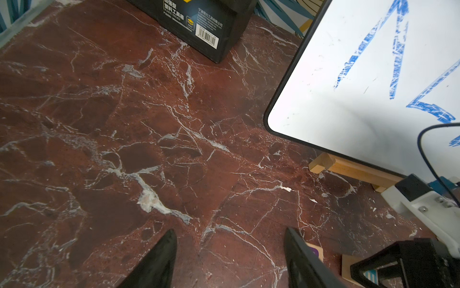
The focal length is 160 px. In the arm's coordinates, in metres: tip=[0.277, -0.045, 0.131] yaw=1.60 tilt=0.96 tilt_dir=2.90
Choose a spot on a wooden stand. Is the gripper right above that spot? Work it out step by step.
Wooden stand: pixel (348, 169)
Where the gripper would land: (194, 229)
Error right in the picture ≈ 0.211 m
Error up in the picture ≈ 0.074 m
Picture right, in the arm's axes = (cos(yaw), sin(yaw)) = (cos(1.60), sin(1.60)) = (-0.029, 1.000)
Picture up, in the arm's axes = (-sin(yaw), cos(yaw)) = (-1.000, -0.029)
Move = error right * picture right + error up * picture up = 0.211 * (-0.029, 1.000) + 0.074 * (-1.000, -0.029) = (-0.080, 0.209) m
New position = tip + move = (0.277, -0.045) + (-0.080, 0.209) = (0.197, 0.164) m
Length of the move = sqrt((-0.080)^2 + 0.209^2) = 0.224 m
Lined up (within 0.02 m)? 0.224 >= 0.02, so no
